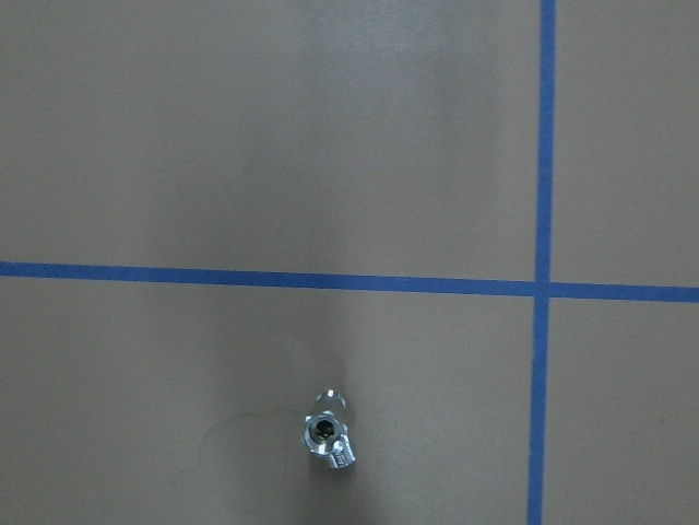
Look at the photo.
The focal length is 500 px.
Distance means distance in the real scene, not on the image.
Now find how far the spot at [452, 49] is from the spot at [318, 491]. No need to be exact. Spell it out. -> Three hundred fifteen millimetres.
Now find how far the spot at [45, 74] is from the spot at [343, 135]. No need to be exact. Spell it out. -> Two hundred eleven millimetres.
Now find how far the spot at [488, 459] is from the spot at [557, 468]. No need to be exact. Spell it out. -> Forty-seven millimetres.
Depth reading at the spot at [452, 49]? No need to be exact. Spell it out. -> Three hundred thirty-eight millimetres.
